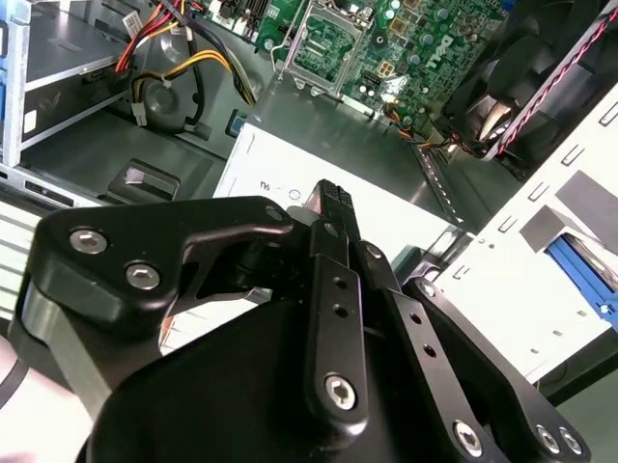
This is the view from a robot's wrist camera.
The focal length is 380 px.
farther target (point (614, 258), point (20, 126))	point (614, 258)
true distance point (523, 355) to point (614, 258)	9 in
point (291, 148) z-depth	8 in
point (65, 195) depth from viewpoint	8 in
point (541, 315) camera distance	18 in
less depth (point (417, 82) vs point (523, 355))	point (417, 82)
